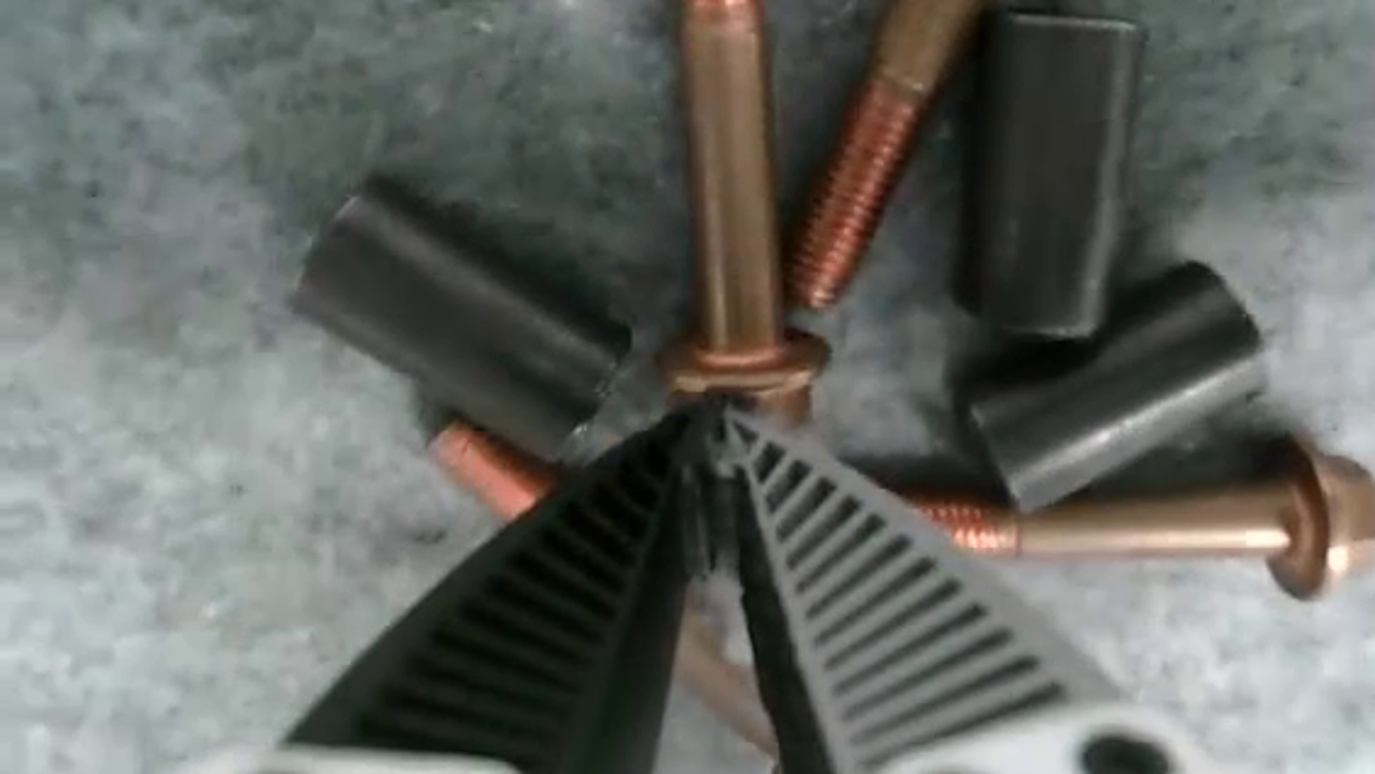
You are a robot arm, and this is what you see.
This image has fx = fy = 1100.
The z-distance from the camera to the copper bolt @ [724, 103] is 120 mm.
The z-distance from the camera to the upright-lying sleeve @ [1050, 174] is 119 mm.
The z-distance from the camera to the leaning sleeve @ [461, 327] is 124 mm.
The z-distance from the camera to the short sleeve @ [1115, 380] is 130 mm.
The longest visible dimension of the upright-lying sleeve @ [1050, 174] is 35 mm.
